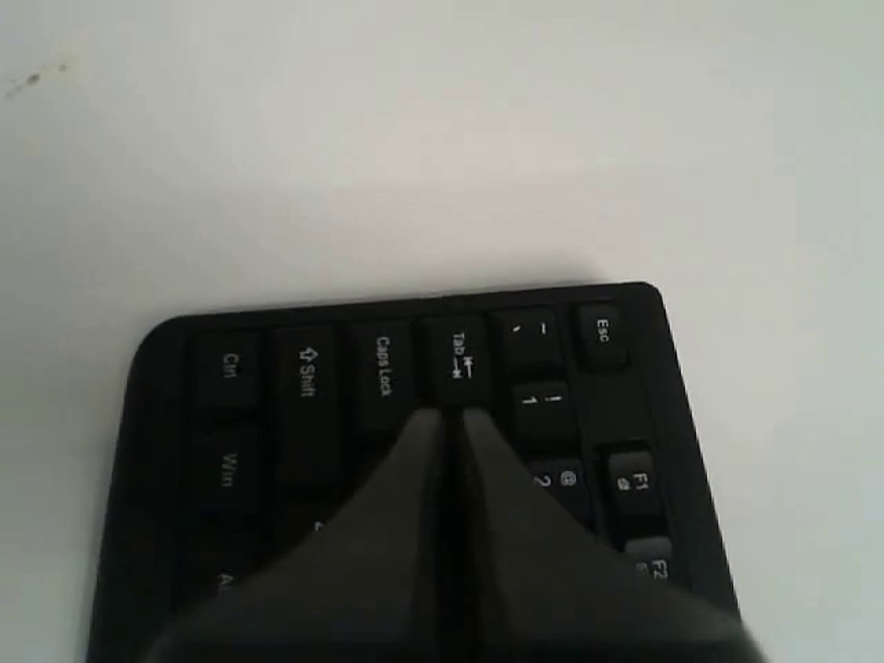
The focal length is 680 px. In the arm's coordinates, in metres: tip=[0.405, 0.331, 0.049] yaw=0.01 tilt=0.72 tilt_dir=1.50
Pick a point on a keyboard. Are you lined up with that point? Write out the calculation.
Keyboard: pixel (263, 415)
Where the gripper would land, going straight down: (426, 514)
Error right in the picture: about -0.041 m
Error up in the picture: about 0.021 m
Picture right, in the arm's axes = (cos(yaw), sin(yaw)) = (cos(0.01), sin(0.01)) = (1.000, 0.010)
Picture up, in the arm's axes = (-sin(yaw), cos(yaw)) = (-0.010, 1.000)
Move = error right * picture right + error up * picture up = -0.041 * (1.000, 0.010) + 0.021 * (-0.010, 1.000) = (-0.041, 0.021) m
New position = tip + move = (0.405, 0.331) + (-0.041, 0.021) = (0.364, 0.352) m
Distance to move = sqrt((-0.041)^2 + 0.021^2) = 0.046 m
Lined up (within 0.02 m)? 0.046 >= 0.02, so no
